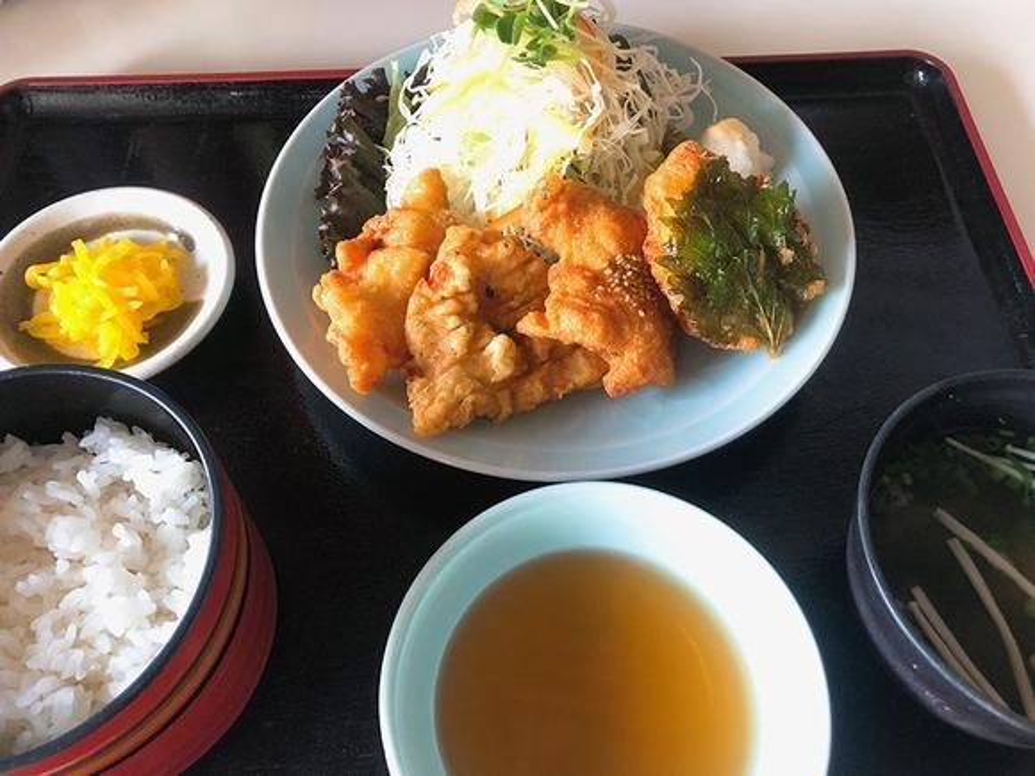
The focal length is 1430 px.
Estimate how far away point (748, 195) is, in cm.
56.8
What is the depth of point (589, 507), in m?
0.495
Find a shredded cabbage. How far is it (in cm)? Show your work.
Pixel: (536, 118)
Edges: (397, 136), (703, 90)
Size in the image = √((703 - 397)² + (136 - 90)²) = 309 px
Actual size ≈ 13.4 cm
Depth = focal length × actual size / size in the image = 1430 × 13.4 / 309 = 62.0 cm
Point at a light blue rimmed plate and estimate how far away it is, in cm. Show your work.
Pixel: (577, 418)
Edges: (277, 321), (844, 311)
Size in the image = √((844 - 277)² + (321 - 311)²) = 567 px
Actual size ≈ 22.3 cm
Depth = focal length × actual size / size in the image = 1430 × 22.3 / 567 = 56.2 cm
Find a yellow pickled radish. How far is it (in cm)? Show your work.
Pixel: (106, 297)
Edges: (18, 327), (188, 257)
Size in the image = √((188 - 18)² + (327 - 257)²) = 184 px
Actual size ≈ 7.6 cm
Depth = focal length × actual size / size in the image = 1430 × 7.6 / 184 = 59.1 cm
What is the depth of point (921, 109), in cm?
67.7
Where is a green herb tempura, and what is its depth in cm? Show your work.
Pixel: (741, 259)
Edges: (714, 157), (771, 354)
Size in the image = √((771 - 714)² + (354 - 157)²) = 205 px
Actual size ≈ 8.0 cm
Depth = focal length × actual size / size in the image = 1430 × 8.0 / 205 = 55.8 cm
